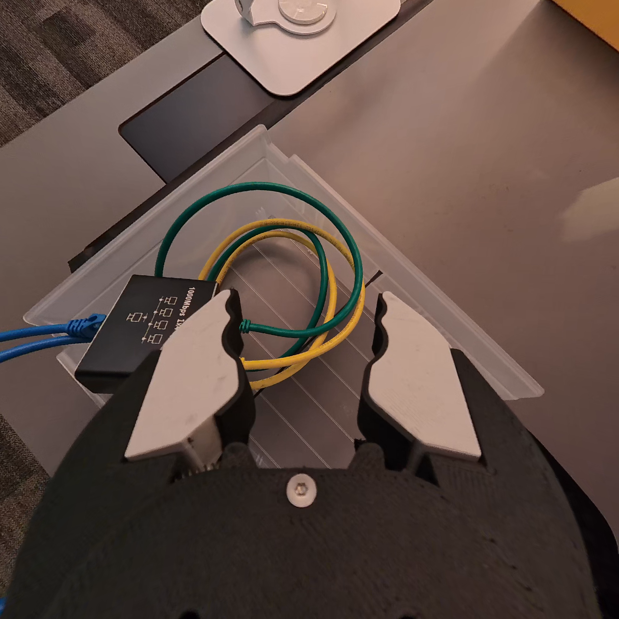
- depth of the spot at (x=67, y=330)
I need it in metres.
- Around 0.169 m.
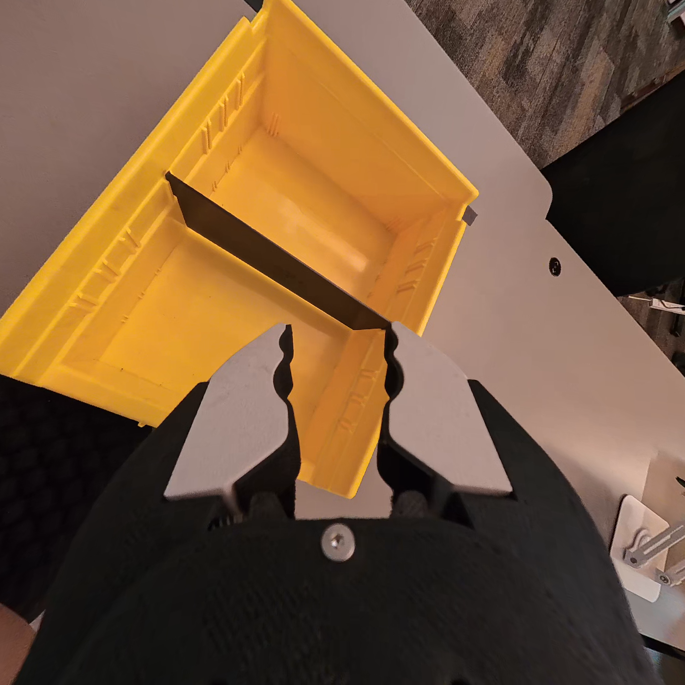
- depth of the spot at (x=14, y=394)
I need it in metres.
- Around 0.194 m.
